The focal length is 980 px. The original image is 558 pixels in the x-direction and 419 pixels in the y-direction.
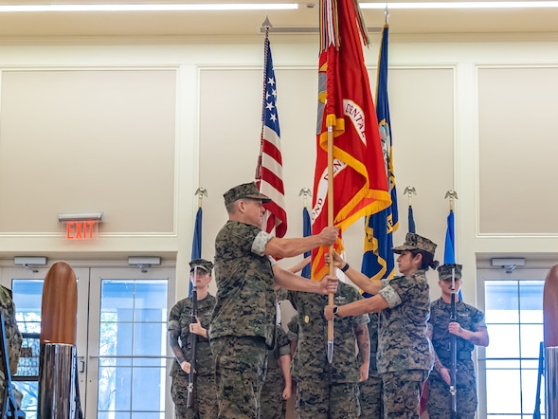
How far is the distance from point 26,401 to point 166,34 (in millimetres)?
3594

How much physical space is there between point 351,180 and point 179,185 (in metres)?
3.62

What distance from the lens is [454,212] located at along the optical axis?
863 cm

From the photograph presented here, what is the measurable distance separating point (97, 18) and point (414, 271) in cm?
403

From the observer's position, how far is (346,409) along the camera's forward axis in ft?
21.6

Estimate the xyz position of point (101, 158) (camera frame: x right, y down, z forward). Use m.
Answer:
(-1.62, -0.46, 9.04)

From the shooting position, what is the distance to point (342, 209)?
18.1ft

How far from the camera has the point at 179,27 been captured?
8920 mm

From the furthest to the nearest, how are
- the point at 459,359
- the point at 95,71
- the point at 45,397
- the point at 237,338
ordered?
1. the point at 95,71
2. the point at 459,359
3. the point at 237,338
4. the point at 45,397

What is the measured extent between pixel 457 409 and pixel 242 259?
3018 millimetres

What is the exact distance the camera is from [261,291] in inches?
211

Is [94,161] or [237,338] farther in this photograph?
[94,161]

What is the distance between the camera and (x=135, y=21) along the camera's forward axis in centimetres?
881

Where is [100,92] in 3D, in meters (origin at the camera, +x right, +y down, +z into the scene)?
(-1.65, -1.08, 9.16)

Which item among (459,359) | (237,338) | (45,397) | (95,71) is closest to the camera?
(45,397)

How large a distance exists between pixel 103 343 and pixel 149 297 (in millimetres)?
576

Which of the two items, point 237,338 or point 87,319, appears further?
point 87,319

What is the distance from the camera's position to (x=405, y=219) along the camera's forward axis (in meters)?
8.68

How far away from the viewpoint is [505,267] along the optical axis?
8.70m

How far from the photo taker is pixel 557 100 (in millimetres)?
8840

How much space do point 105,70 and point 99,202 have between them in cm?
125

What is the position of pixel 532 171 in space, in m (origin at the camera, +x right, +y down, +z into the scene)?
(2.28, -0.34, 8.74)
